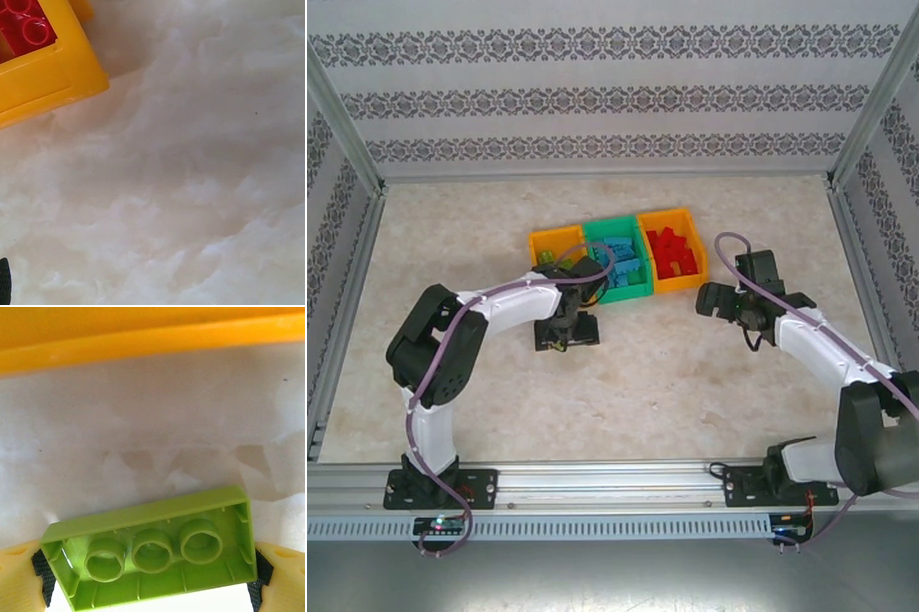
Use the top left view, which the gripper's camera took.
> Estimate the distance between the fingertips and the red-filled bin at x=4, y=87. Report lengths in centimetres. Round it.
about 11 cm
